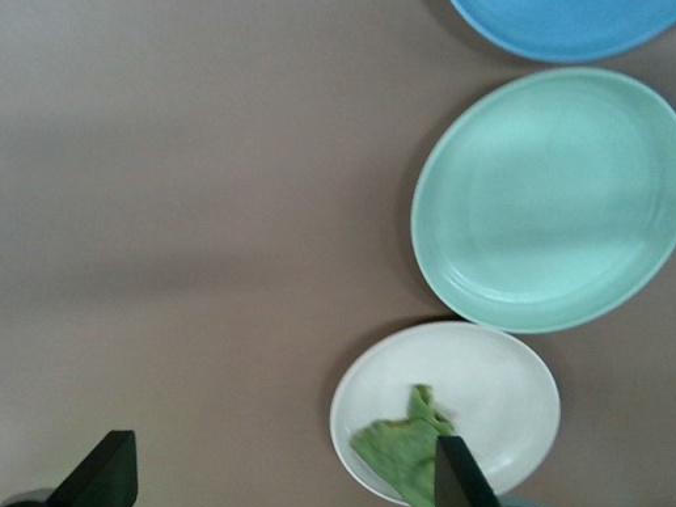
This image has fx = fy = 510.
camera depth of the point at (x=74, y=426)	0.48 metres
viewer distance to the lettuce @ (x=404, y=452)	0.46 metres
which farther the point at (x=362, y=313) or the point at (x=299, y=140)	the point at (x=362, y=313)
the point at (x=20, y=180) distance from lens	0.38 metres
